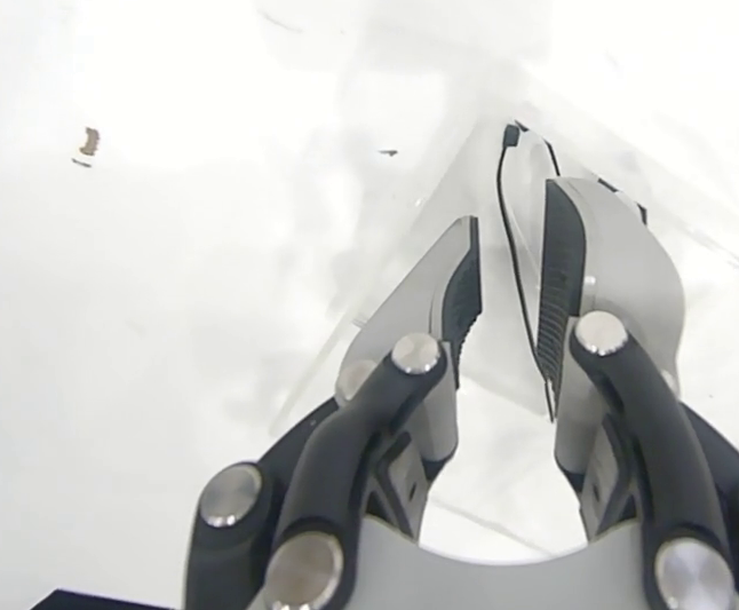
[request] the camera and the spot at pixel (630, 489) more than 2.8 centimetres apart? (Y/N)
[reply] Y
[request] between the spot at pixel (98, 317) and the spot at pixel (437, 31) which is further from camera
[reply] the spot at pixel (98, 317)
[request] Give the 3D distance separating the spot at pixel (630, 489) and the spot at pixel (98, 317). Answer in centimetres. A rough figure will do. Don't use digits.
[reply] sixteen centimetres
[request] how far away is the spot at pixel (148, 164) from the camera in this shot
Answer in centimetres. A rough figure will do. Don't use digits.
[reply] fifteen centimetres
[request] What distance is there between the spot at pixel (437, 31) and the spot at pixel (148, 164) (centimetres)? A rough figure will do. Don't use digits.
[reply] eight centimetres
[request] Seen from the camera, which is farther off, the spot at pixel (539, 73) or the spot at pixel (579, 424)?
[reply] the spot at pixel (539, 73)
